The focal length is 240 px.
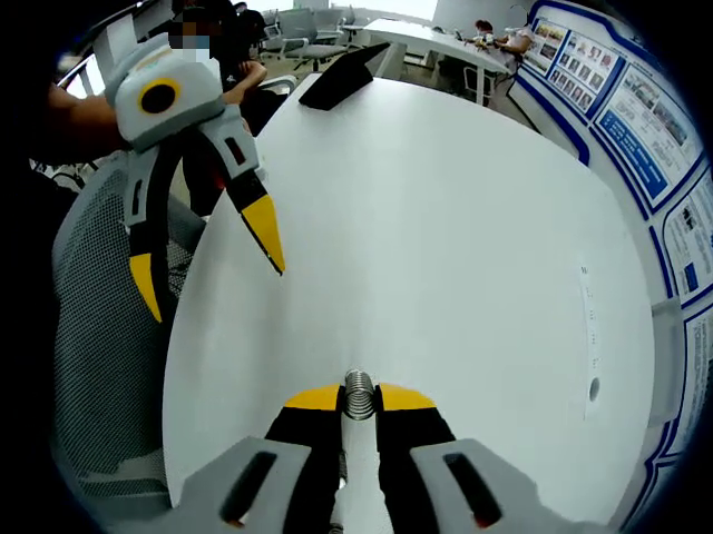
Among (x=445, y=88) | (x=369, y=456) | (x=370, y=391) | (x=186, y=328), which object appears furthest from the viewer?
(x=445, y=88)

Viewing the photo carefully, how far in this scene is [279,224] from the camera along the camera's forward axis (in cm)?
24.9

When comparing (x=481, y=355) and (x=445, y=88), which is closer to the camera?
(x=481, y=355)

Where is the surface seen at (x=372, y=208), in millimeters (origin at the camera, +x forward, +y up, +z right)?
(267, 77, 14)

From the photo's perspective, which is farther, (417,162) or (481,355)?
(417,162)

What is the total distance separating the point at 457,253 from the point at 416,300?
8.1 cm

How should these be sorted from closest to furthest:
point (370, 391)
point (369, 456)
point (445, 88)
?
point (370, 391), point (369, 456), point (445, 88)

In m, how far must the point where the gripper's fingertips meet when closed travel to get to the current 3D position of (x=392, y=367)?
0.08

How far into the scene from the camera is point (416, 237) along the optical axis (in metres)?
0.26

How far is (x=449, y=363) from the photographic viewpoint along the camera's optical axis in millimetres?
207

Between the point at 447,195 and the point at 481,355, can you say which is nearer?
the point at 481,355

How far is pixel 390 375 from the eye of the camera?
7.81 inches

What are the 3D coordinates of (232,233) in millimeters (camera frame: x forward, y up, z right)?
(239, 48, -149)

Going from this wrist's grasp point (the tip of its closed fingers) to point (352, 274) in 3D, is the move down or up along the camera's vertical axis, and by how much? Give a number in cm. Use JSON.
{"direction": "up", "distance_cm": 6.2}

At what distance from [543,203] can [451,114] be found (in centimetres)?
27.0

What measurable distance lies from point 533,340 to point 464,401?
0.12m

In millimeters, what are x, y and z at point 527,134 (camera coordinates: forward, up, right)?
(438, 389, 461)

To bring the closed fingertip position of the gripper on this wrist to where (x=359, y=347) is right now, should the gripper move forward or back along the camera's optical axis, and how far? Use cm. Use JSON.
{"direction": "forward", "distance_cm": 8.1}

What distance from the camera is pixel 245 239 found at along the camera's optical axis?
238 mm

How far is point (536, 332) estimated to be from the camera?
226 millimetres

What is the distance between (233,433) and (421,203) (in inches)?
13.11

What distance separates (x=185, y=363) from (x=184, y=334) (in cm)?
3.1

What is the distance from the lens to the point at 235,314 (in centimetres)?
20.6

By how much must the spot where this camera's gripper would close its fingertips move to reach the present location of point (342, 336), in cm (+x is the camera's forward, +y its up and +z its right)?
(8.4, 0.5, -2.1)

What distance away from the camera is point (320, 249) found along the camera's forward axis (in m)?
0.24

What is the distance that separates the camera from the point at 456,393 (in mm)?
195

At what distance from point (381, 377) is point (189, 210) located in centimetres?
29.0
